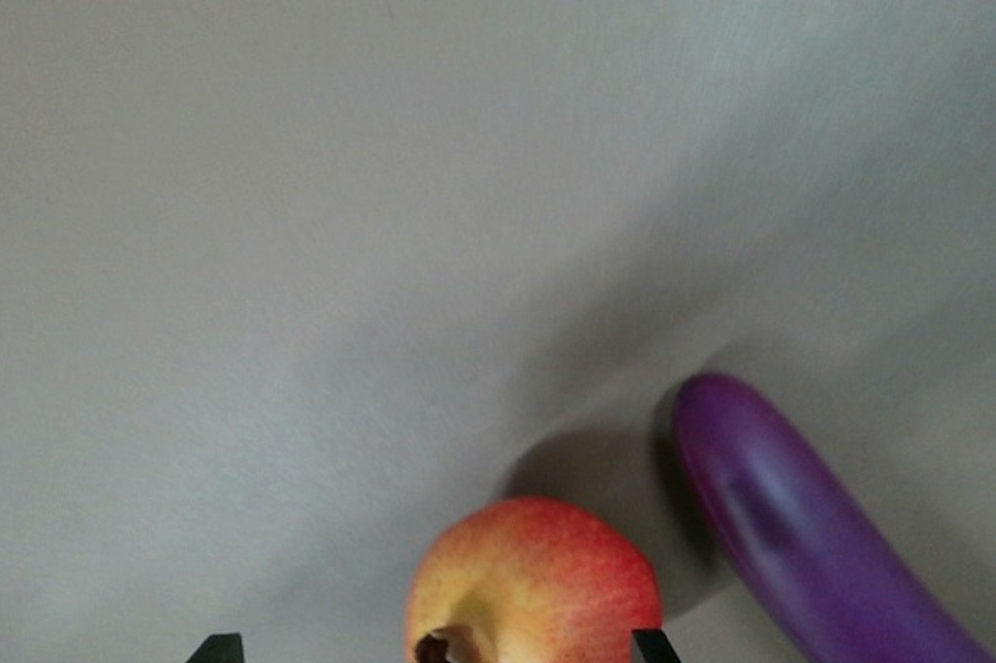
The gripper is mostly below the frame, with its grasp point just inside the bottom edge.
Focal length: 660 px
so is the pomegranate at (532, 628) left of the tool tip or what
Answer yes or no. no
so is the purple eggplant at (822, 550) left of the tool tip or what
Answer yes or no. no
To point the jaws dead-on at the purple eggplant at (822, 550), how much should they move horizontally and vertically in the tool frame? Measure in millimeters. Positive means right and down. [101, -21]
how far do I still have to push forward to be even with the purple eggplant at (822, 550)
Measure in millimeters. 9
